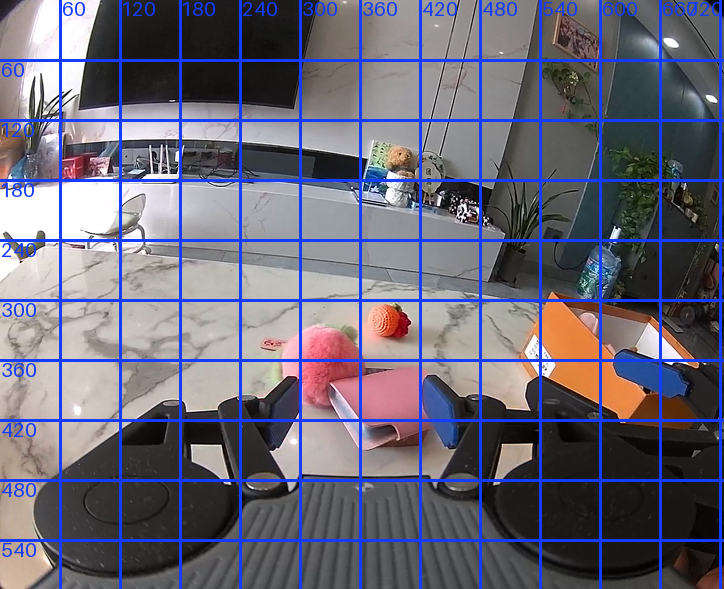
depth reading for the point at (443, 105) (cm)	156.0
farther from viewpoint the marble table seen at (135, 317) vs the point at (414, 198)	point at (414, 198)
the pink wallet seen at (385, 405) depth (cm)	28.5
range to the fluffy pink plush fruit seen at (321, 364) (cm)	30.6
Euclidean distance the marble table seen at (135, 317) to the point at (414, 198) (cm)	150.3
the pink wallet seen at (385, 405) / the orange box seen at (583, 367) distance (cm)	25.4
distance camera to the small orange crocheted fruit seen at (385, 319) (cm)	44.0
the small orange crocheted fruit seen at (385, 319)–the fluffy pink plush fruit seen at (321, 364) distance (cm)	15.4
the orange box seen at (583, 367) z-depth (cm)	34.1
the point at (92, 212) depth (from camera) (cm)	124.3
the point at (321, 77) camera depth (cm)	140.0
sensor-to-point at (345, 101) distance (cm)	148.5
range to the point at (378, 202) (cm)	158.5
